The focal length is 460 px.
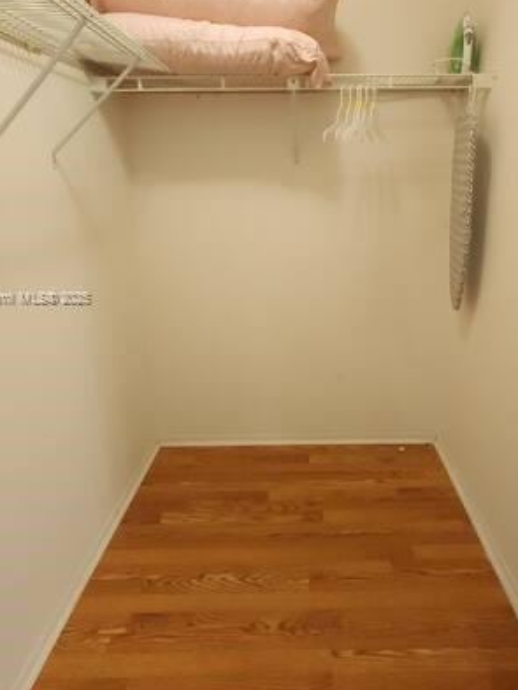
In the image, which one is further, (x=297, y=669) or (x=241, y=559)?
(x=241, y=559)

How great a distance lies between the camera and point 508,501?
5.25ft

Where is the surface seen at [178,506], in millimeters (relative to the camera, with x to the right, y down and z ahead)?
(-336, 688, 2160)

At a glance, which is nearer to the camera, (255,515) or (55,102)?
(55,102)

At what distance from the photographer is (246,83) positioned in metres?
1.81

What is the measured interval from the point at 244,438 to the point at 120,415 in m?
0.70

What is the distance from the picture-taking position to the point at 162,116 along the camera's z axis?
2013mm

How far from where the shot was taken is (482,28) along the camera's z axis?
5.32ft

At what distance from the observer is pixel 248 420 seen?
8.21ft

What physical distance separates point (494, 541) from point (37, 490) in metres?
1.59

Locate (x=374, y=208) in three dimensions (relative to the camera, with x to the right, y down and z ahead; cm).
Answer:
(55, -65, 204)

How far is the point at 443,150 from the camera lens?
1915mm

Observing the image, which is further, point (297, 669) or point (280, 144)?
point (280, 144)

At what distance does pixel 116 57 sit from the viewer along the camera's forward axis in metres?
1.56

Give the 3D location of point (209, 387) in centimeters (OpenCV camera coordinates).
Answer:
(-24, 20, 246)

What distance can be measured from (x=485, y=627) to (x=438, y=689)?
0.89 ft

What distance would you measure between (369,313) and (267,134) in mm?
969

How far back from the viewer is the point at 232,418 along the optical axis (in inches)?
98.7

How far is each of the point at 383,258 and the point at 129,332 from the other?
1.23 metres

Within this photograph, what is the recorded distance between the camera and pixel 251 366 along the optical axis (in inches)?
94.0

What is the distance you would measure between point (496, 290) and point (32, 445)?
1622 millimetres
